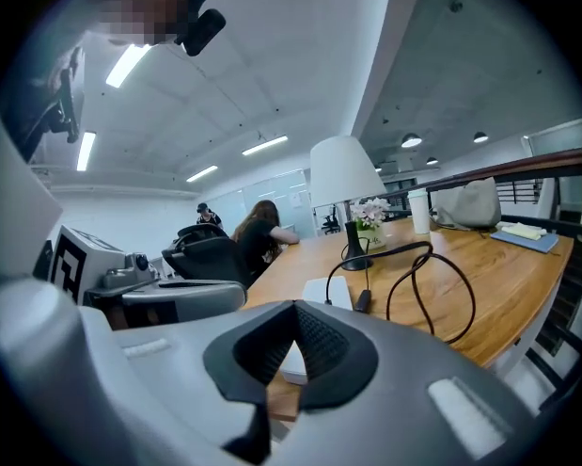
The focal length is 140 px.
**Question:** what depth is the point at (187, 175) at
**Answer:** That's 4817 mm.

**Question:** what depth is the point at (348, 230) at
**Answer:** That's 391 mm.

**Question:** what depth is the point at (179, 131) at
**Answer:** That's 2530 mm.

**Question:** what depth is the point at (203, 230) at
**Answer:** That's 586 mm.

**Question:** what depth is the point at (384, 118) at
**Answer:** That's 2726 mm.

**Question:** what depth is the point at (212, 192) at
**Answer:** That's 4750 mm.

